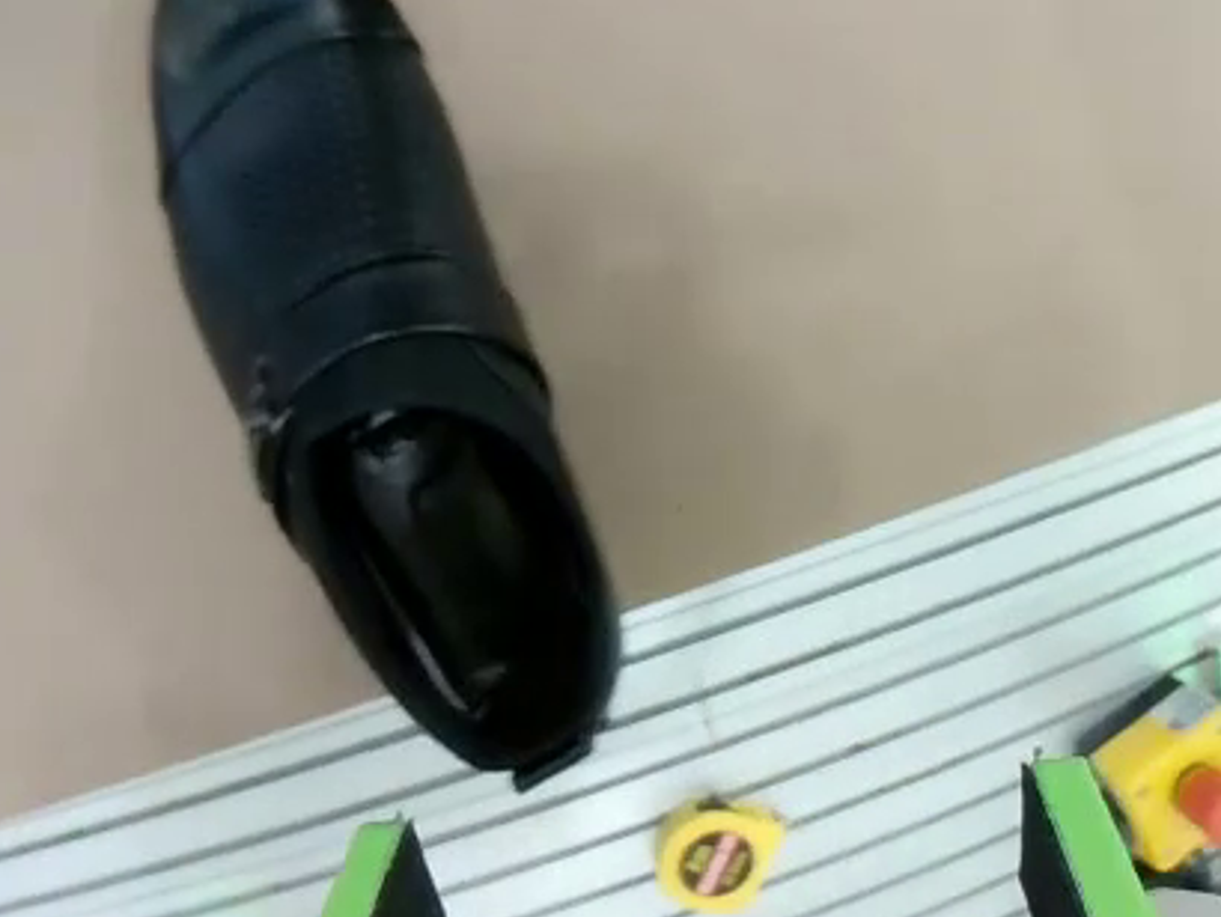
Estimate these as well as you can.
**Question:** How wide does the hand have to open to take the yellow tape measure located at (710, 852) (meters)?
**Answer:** The true width of the yellow tape measure located at (710, 852) is 0.061 meters.

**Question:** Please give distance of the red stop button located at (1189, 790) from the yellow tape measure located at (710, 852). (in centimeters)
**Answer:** The distance separating the red stop button located at (1189, 790) and the yellow tape measure located at (710, 852) is roughly 25.7 centimeters.

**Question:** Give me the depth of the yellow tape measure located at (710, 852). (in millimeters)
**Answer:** The yellow tape measure located at (710, 852) is at a depth of 531 millimeters.

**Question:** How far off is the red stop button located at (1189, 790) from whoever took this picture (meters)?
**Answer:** The depth of the red stop button located at (1189, 790) is 0.525 meters.

